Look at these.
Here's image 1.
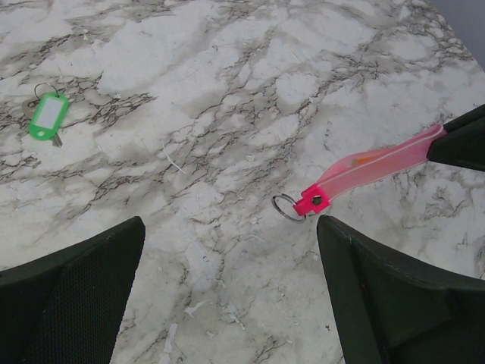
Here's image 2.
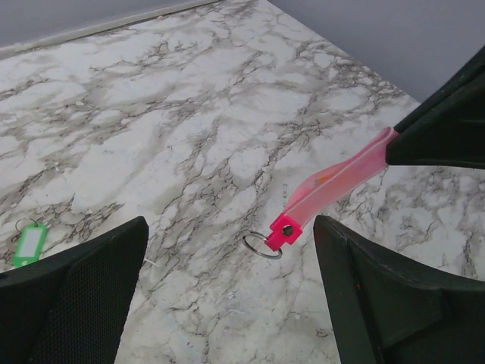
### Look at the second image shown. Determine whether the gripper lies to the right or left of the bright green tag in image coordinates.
right

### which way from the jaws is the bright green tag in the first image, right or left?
left

